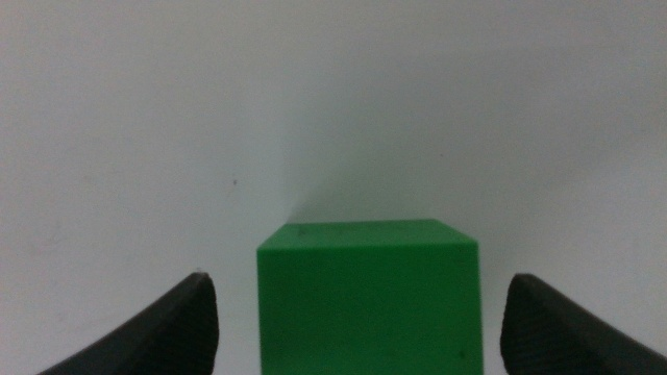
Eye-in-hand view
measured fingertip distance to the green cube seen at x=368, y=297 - 19 mm
